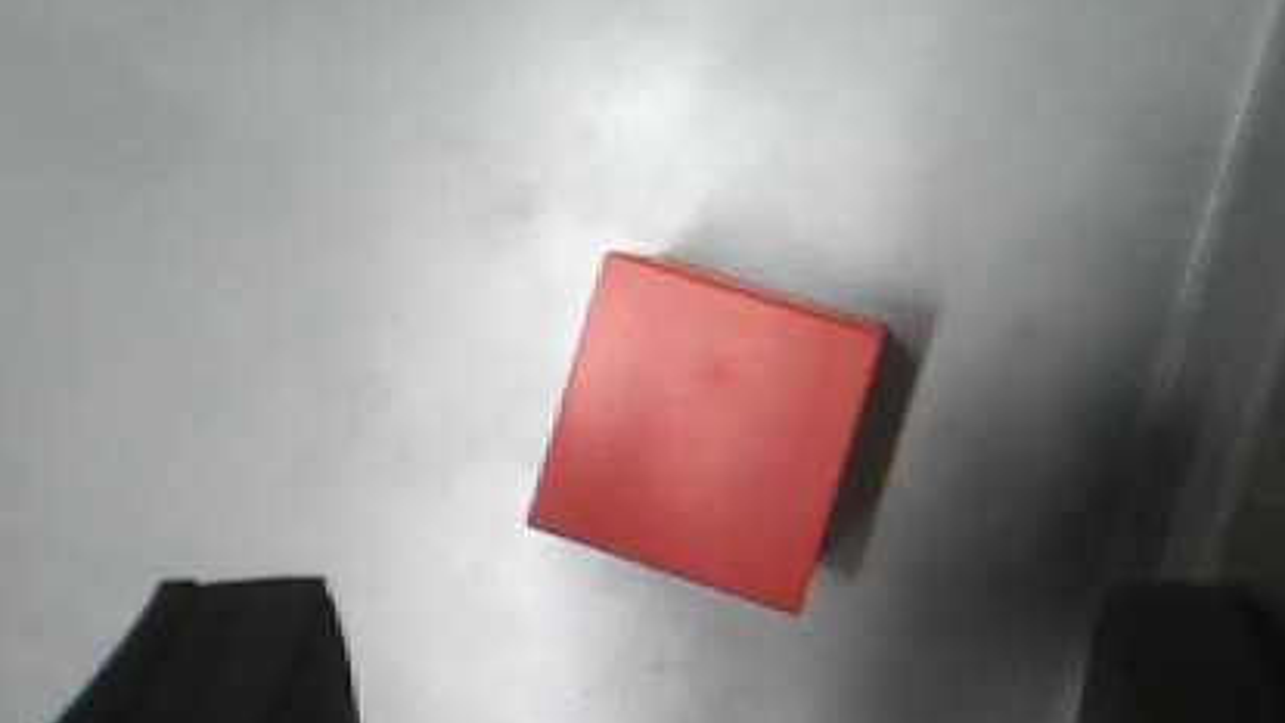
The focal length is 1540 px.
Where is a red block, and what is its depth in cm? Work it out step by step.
Pixel: (712, 392)
Endpoints: (663, 570), (747, 291)
Size in pixels = √((747 − 663)² + (570 − 291)²) = 291 px
Actual size ≈ 3.6 cm
Distance = focal length × actual size / size in pixels = 1540 × 3.6 / 291 = 19.1 cm
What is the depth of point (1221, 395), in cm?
20.6
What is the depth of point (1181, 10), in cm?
21.3
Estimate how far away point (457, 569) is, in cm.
23.2
